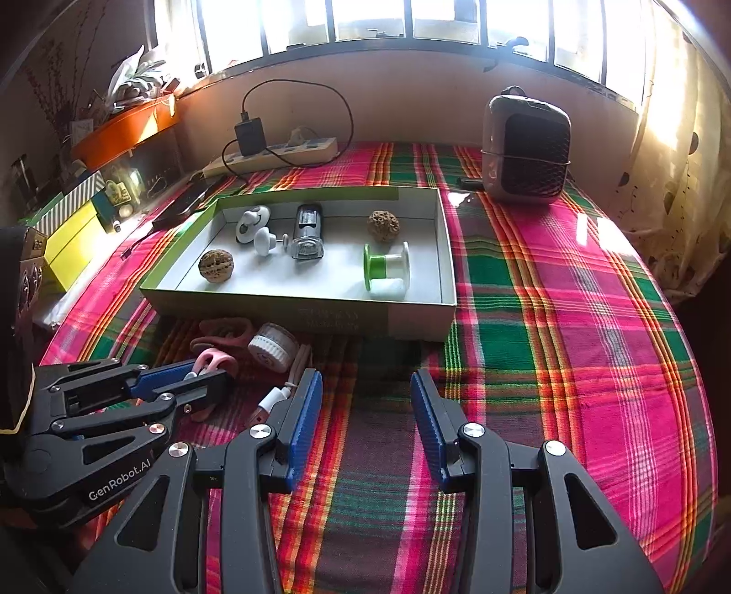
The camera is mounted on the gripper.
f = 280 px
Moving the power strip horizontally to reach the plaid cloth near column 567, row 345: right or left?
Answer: right
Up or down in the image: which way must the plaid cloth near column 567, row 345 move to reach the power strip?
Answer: up
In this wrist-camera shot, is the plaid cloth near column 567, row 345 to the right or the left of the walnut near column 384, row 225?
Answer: right
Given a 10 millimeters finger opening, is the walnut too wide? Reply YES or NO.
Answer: YES
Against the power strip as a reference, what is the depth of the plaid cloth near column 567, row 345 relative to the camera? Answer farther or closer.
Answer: closer
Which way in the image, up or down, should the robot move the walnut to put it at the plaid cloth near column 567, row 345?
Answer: down
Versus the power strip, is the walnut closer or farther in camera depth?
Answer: closer
